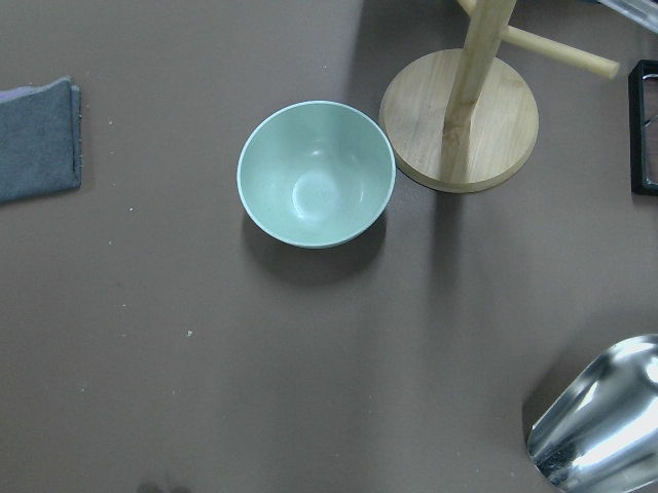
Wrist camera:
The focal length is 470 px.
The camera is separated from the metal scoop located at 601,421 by 36.4 cm.
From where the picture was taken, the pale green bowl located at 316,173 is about 44.6 cm away.
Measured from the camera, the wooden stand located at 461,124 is 44.1 cm away.
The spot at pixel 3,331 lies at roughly 43.7 cm from the camera.
